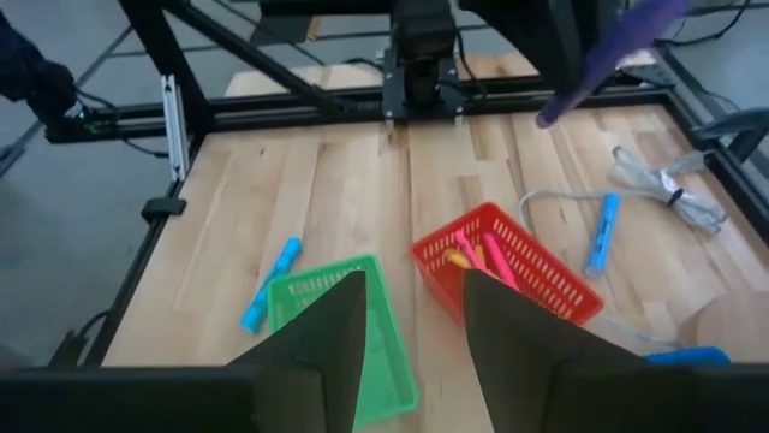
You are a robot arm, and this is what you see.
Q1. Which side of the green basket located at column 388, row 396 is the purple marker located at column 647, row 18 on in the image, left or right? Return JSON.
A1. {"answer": "right"}

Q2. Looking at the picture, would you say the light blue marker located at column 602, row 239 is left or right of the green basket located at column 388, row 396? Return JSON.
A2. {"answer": "right"}

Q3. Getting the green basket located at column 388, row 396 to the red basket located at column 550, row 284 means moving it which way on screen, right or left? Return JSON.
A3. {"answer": "right"}

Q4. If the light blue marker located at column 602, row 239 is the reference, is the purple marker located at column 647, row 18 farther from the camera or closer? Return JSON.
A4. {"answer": "closer"}

